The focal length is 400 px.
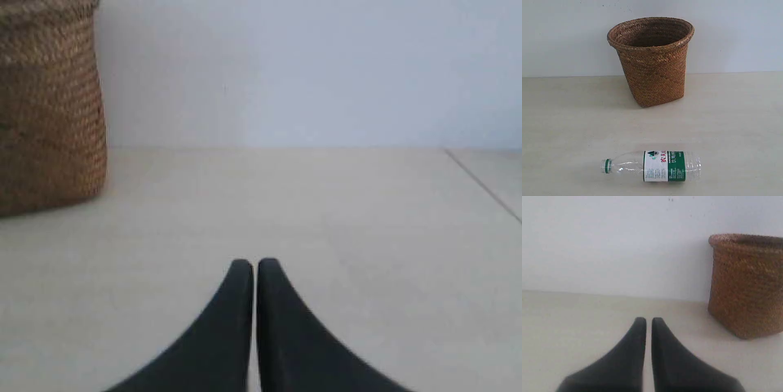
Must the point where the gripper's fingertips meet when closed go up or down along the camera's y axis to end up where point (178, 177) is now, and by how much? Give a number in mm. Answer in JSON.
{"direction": "up", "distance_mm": 36}

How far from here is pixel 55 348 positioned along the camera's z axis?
1.097ft

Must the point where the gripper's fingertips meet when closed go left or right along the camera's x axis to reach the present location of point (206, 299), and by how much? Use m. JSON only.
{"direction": "left", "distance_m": 0.050}

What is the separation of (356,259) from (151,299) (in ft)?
0.71

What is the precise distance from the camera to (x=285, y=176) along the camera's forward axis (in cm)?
61.1

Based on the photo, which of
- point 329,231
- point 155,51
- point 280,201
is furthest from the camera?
point 155,51

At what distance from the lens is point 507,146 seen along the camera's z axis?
0.73 meters

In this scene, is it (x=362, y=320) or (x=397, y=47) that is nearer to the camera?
(x=362, y=320)

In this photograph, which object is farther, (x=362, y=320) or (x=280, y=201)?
(x=280, y=201)

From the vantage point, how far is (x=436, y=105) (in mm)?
682

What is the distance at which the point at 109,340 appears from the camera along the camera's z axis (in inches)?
13.49

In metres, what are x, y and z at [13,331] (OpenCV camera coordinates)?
(-0.211, 0.131, 0.347)

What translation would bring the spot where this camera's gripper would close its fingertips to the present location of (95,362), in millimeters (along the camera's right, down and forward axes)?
(-130, 114, 203)

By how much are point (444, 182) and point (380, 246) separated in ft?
0.69

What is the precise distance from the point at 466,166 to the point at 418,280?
324mm

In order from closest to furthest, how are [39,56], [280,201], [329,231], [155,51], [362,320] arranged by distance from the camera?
[362,320], [39,56], [329,231], [280,201], [155,51]

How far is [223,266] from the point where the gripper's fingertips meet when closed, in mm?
315

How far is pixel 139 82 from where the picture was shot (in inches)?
25.15

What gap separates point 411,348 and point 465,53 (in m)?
0.49

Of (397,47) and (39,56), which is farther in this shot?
(397,47)

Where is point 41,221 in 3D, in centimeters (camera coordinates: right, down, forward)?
(-26.5, 5.1, 49.2)

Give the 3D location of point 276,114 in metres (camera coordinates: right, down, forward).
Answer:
(0.027, -0.110, 0.675)

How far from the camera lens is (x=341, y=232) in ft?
1.59

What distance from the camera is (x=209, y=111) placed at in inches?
26.27

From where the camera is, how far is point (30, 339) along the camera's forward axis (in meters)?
0.34

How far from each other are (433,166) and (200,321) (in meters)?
0.65

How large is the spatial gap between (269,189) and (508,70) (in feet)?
1.45
